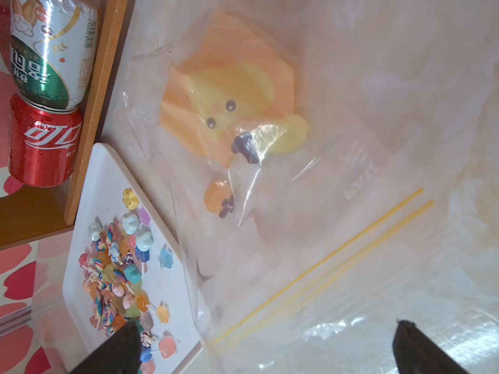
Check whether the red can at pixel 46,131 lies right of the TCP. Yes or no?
No
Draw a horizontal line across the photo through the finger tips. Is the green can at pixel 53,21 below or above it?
Above
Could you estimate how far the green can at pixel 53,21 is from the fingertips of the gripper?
About 12.0 inches
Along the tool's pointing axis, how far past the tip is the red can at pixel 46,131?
About 9.0 inches
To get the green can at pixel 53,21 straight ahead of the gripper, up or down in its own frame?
Up
